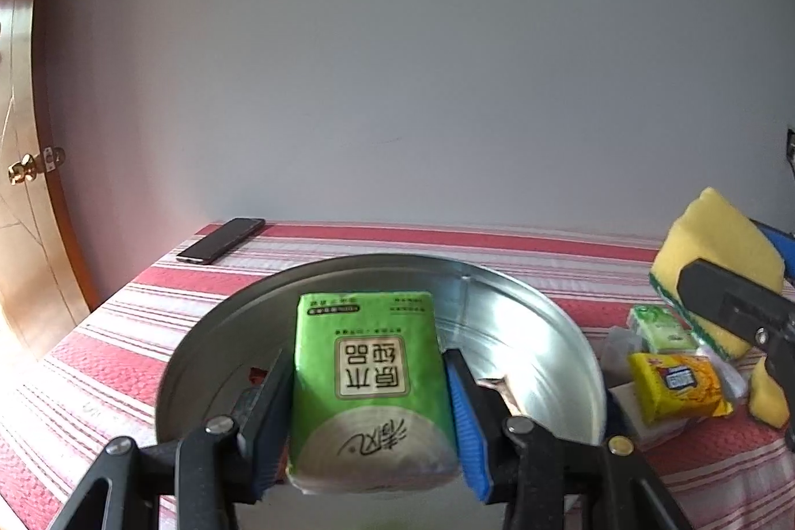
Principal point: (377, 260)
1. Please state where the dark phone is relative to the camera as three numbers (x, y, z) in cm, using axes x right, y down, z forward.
(-22.8, -5.1, 53.4)
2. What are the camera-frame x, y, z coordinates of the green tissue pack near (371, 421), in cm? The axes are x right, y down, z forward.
(0.0, 4.4, 9.4)
